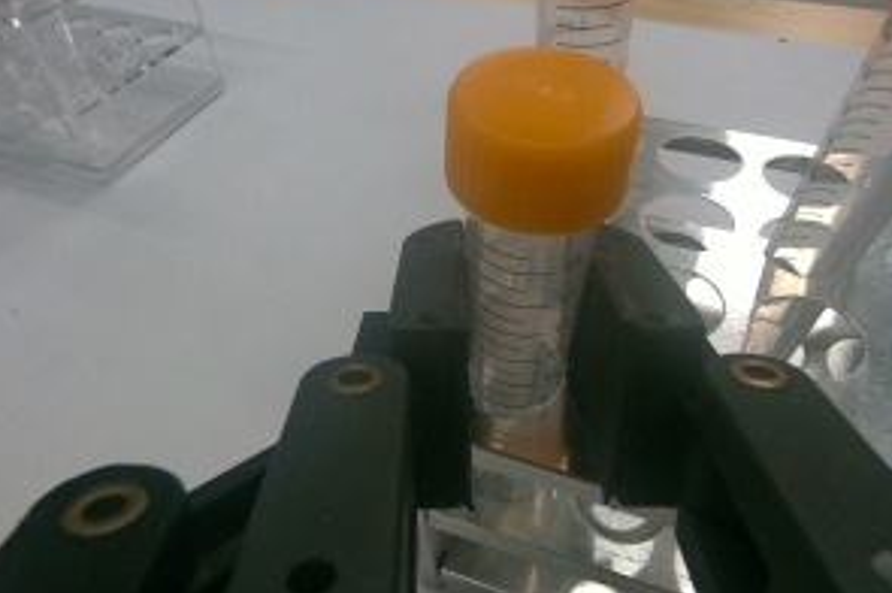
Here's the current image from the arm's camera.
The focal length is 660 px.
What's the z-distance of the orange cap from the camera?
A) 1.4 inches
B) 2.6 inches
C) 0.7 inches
B
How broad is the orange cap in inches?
0.7 inches
